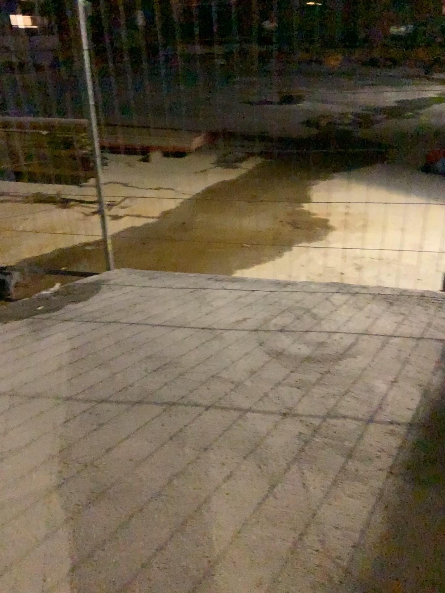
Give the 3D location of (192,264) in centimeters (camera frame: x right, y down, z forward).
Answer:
(-23, -21, 397)

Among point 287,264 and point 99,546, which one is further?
point 287,264

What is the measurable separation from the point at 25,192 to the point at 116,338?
1401 millimetres

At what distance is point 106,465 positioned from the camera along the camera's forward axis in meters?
1.82

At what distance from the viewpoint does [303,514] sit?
5.14 feet

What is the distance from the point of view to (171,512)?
162 cm

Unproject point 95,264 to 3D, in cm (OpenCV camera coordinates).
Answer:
(-98, -20, 383)

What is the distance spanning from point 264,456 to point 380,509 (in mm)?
430

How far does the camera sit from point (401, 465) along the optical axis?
1706 millimetres

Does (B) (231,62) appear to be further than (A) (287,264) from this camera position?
No

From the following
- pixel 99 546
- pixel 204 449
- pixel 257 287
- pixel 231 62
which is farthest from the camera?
pixel 257 287

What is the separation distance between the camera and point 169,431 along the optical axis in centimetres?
196

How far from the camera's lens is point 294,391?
6.94 ft

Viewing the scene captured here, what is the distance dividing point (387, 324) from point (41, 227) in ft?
7.74

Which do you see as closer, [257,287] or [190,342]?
[190,342]

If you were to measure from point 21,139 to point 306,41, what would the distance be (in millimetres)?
1897

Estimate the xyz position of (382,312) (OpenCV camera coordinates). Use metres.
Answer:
(0.86, 0.12, 2.63)

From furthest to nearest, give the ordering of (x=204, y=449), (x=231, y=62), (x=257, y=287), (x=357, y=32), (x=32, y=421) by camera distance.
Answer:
1. (x=257, y=287)
2. (x=231, y=62)
3. (x=357, y=32)
4. (x=32, y=421)
5. (x=204, y=449)

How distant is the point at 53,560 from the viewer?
1.51 metres

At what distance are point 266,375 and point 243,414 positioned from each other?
0.28m

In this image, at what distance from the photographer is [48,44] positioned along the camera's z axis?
279 centimetres

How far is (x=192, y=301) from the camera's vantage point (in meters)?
2.94

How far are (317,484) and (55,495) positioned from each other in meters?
0.91
